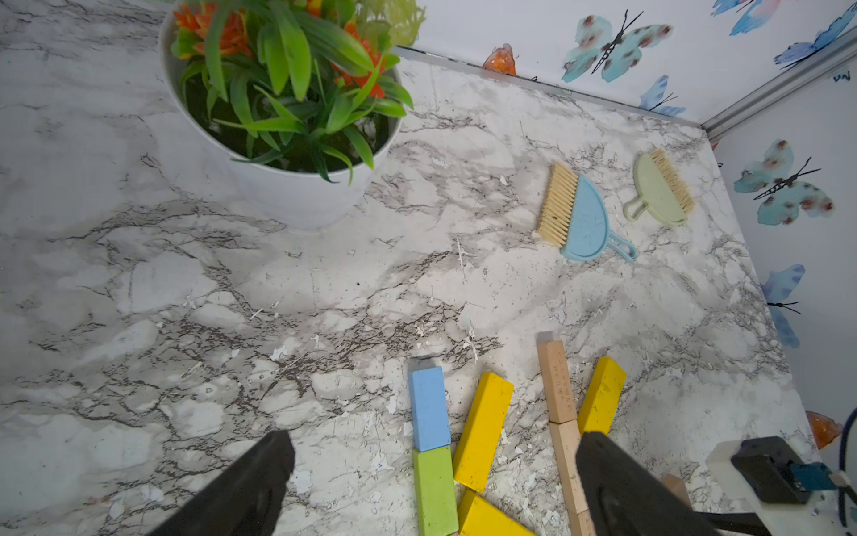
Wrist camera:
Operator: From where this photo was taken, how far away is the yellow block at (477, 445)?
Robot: It's roughly 264 mm from the lens.
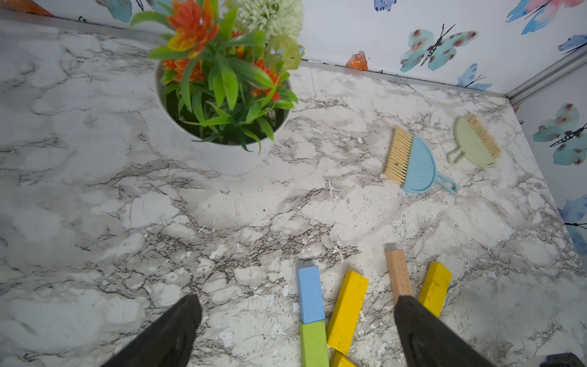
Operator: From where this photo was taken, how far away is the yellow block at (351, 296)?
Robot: It's roughly 276 mm from the lens.
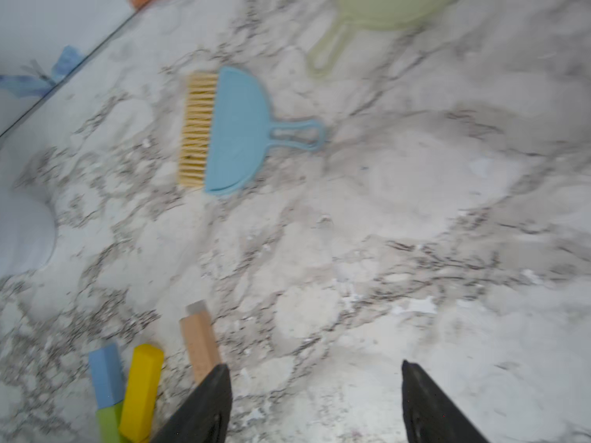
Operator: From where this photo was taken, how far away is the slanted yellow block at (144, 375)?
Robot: It's roughly 276 mm from the lens.
